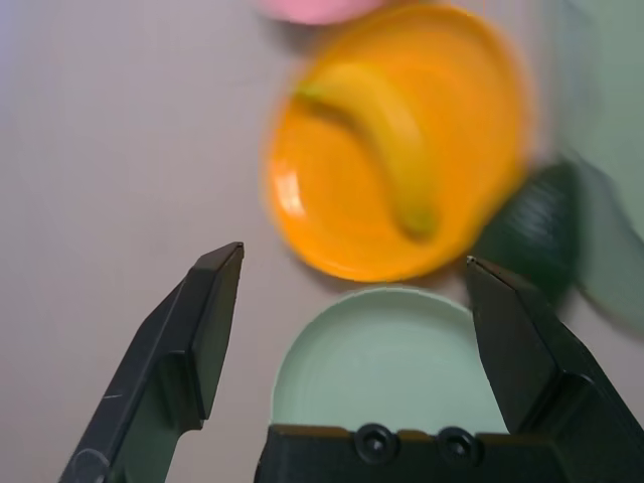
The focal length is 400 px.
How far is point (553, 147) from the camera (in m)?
0.23
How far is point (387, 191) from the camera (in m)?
0.28
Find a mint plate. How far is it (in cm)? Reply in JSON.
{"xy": [383, 352], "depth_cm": 26.3}
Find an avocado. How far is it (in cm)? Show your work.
Position in the image: (533, 230)
Edges: (508, 200), (578, 243)
Size in pixels = sqrt((578 - 508)^2 + (243 - 200)^2) = 82 px
Physical size ≈ 4.3 cm
Distance from the camera = focal length * physical size / size in pixels = 400 * 4.3 / 82 = 21.0 cm
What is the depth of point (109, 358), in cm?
47.3
